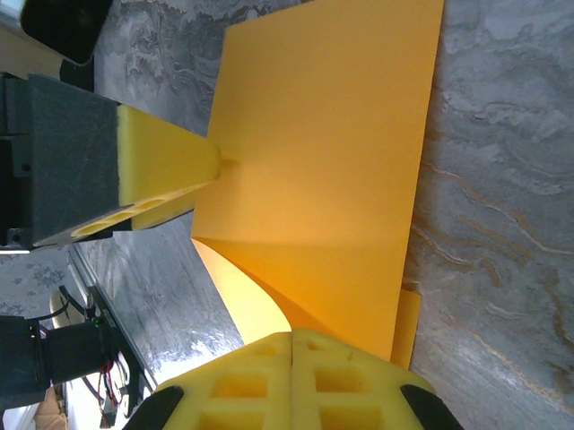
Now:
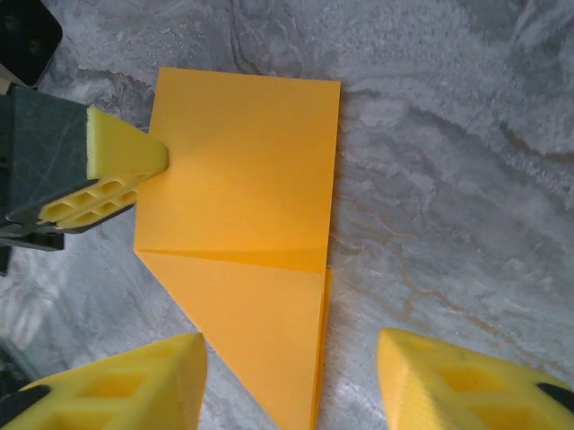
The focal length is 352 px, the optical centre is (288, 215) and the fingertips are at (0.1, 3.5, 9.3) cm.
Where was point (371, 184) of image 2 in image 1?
[500, 151]
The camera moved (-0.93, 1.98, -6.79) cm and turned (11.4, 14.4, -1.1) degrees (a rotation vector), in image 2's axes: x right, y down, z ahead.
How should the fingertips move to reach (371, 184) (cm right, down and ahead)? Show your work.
In image 1: (500, 151)
Lens distortion: small
With the camera's turn undone = (500, 151) rotated by (-11.4, -14.4, 1.1) degrees = (392, 228)
Disparity in y = 228 - 184 = 44 px
Pixels from centre = 228 - 215 = 13 px
Depth = (focal length × move down - pixels from centre × move ahead) / disparity = (352 × 1.98 - 13 × (-6.79)) / 44 = (696.96 - (-88.27)) / 44 = 785.23 / 44 = 17.8 cm
Right of the camera = (x - centre x) × depth / focal length = (371 - 288) × 17.8 / 352 = 4.2 cm
Down from the camera = (y - centre y) × depth / focal length = (184 - 215) × 17.8 / 352 = -1.6 cm
Offset = (right, down, depth) - fingertips = (4.2, -1.6, 17.8) - (0.1, 3.5, 9.3) = (4.1, -5.1, 8.5) cm
If I closed now, would that point be between the fingertips? no
